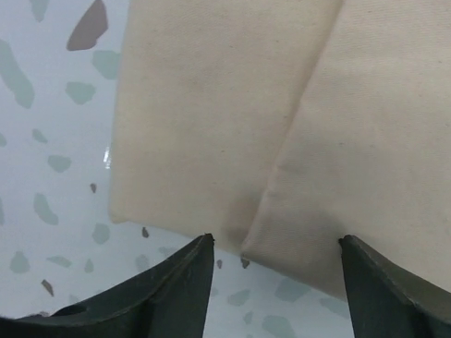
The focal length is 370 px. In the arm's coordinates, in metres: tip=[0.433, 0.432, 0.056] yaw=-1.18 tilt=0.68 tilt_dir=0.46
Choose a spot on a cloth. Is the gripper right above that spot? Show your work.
Cloth: pixel (221, 51)
Where the gripper would land: (280, 228)
Gap right in the picture ~ -0.024 m
Gap up in the picture ~ 0.078 m
Picture right, in the arm's axes = (cos(yaw), sin(yaw)) = (cos(-1.18), sin(-1.18)) = (0.381, -0.925)
Picture up, in the arm's axes = (-sin(yaw), cos(yaw)) = (0.925, 0.381)
Move = gap right * picture right + gap up * picture up = -0.024 * (0.381, -0.925) + 0.078 * (0.925, 0.381) = (0.063, 0.052) m
Target = tip + move = (0.433, 0.432) + (0.063, 0.052) = (0.496, 0.484) m
Distance to move = sqrt(0.063**2 + 0.052**2) = 0.082 m
Lined up (within 0.02 m)? 0.082 >= 0.02, so no
